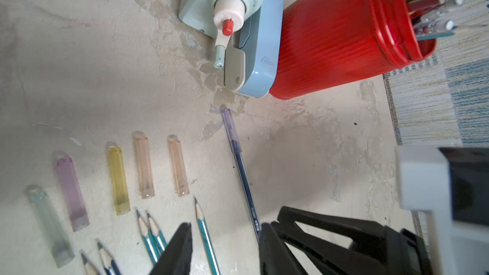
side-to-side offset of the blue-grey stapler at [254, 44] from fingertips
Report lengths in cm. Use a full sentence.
The horizontal offset in the image from the tool tip to the blue-grey stapler at [254, 44] is 2.6 centimetres right.

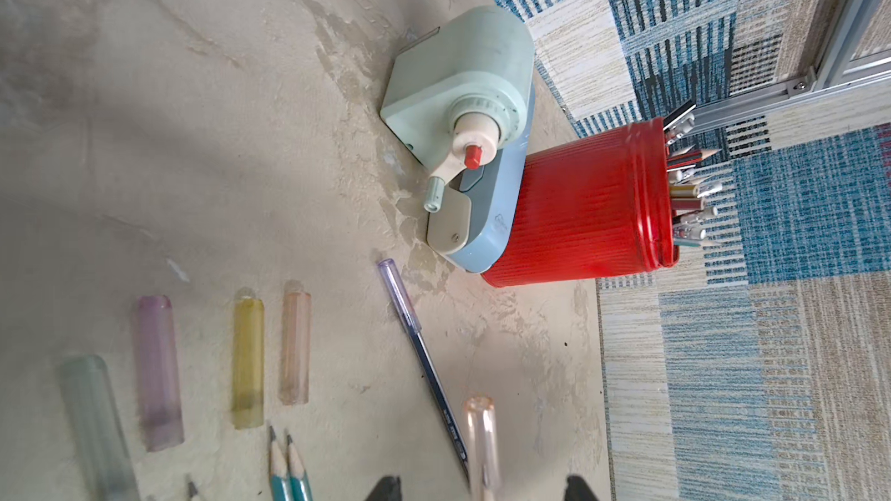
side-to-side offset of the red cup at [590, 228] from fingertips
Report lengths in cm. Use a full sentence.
The horizontal offset in the image from the tool tip to the red cup at [590, 228] is 7.1 centimetres right.

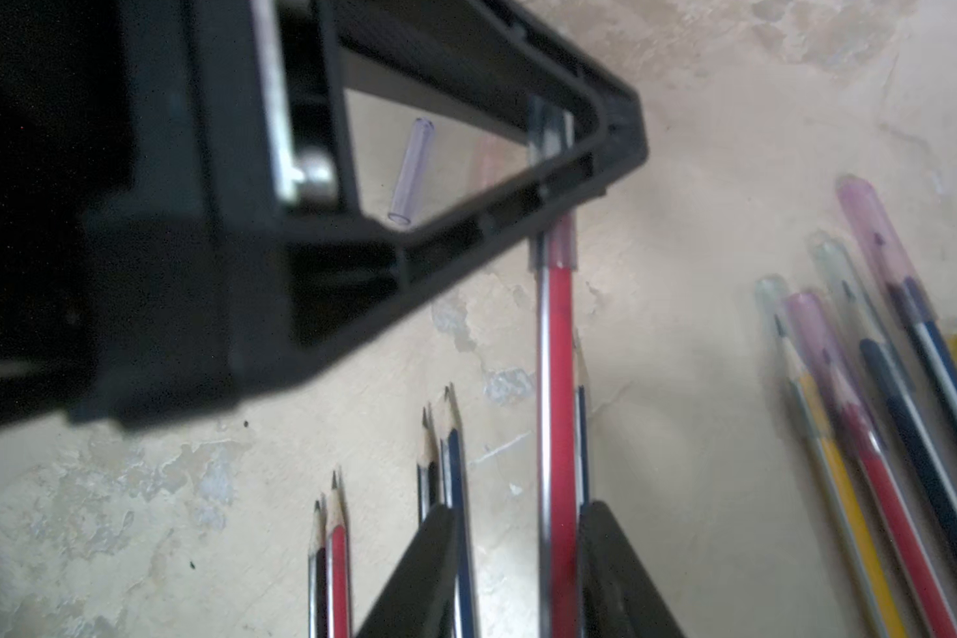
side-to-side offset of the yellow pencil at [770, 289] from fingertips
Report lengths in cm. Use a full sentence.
The horizontal offset in the image from the tool tip to the yellow pencil at [770, 289] is 8.7 centimetres right.

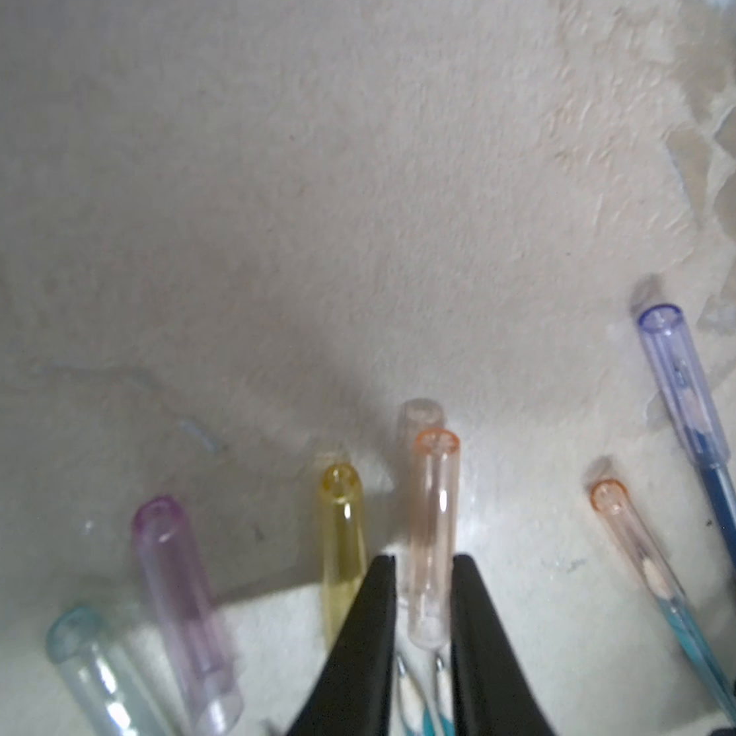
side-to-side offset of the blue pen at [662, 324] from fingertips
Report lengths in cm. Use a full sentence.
The horizontal offset in the image from the tool tip to the blue pen at [662, 324] is 5.5 centimetres right.

